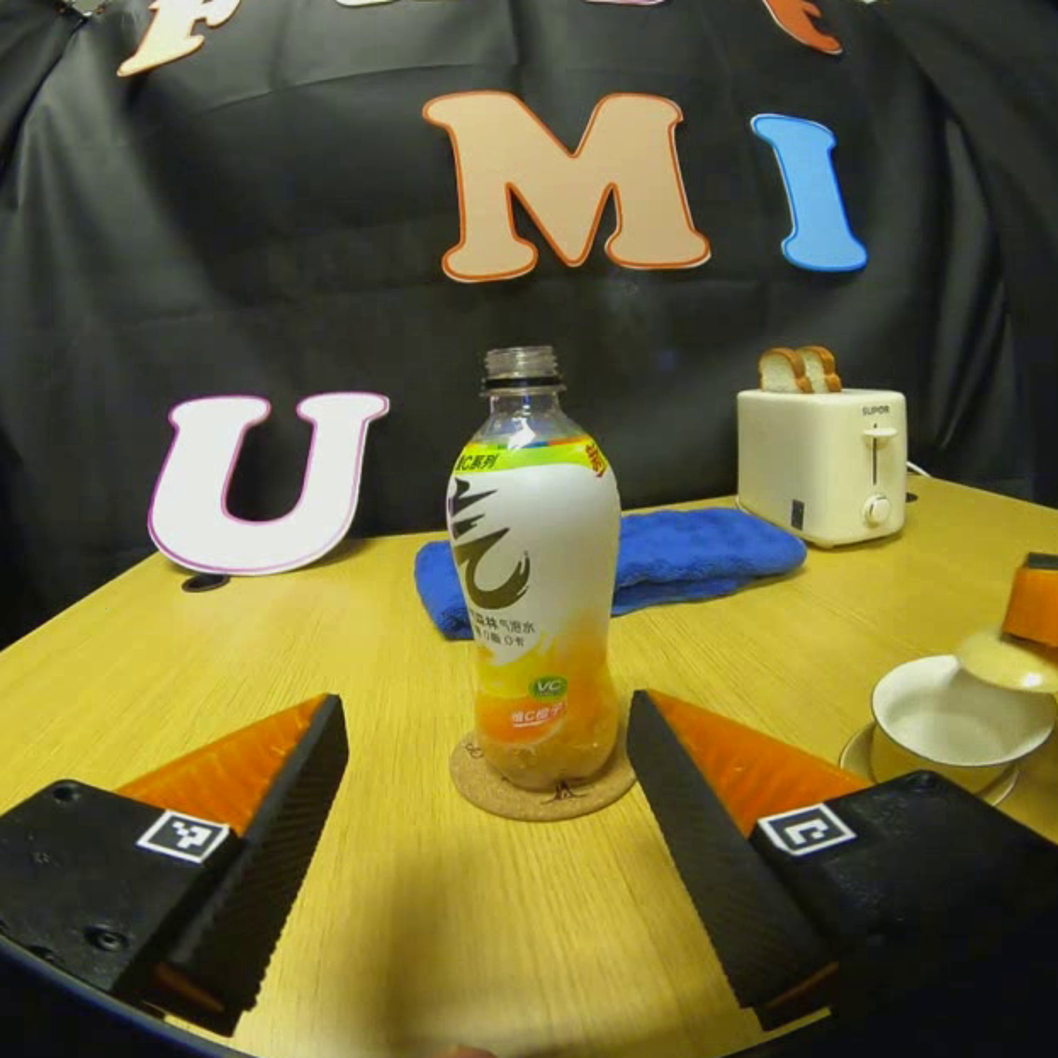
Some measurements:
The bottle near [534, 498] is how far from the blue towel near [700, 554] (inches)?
Roughly 10.3 in.
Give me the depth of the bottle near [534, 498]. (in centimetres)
It's 15.7 cm away.
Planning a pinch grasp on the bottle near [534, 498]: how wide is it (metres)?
0.051 m
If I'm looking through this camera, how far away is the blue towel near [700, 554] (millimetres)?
Around 368 mm.
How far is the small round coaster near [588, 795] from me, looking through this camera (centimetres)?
Close to 18.2 cm.
